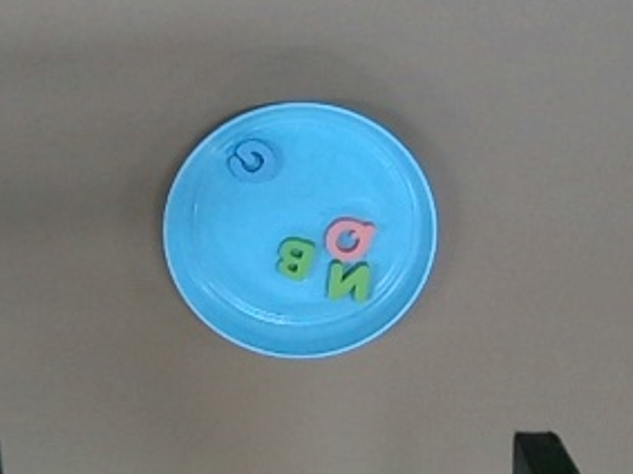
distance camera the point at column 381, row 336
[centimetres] 69.0 cm.
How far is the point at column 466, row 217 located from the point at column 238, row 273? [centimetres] 17.7 cm.
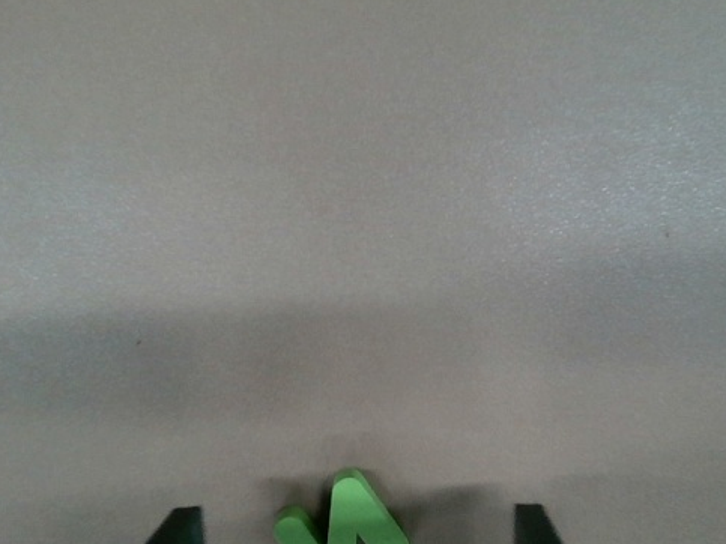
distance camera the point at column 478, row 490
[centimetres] 16.6 cm.
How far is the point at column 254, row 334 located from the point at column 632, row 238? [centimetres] 11.2 cm.
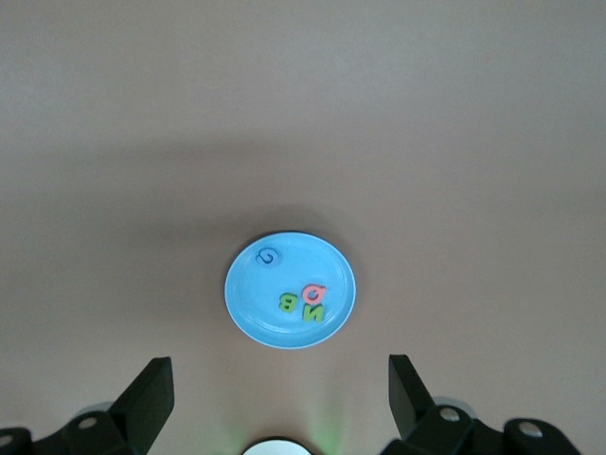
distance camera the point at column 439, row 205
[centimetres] 54.4 cm.
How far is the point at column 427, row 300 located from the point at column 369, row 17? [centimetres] 42.5 cm.
